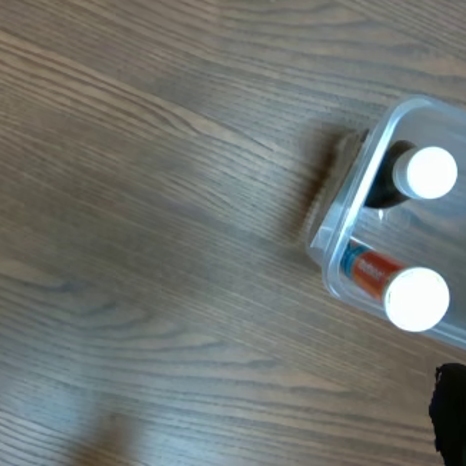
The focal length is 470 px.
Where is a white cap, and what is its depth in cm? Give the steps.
Pixel: (425, 165)
Edge pixels: (393, 172), (456, 172)
Size in pixels = 456 - 393 = 63 px
True size ≈ 3.4 cm
Depth = focal length × true size / size in pixels = 470 × 3.4 / 63 = 25.4 cm
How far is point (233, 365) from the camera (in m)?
0.383
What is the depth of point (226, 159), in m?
0.368
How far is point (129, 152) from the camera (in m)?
0.363
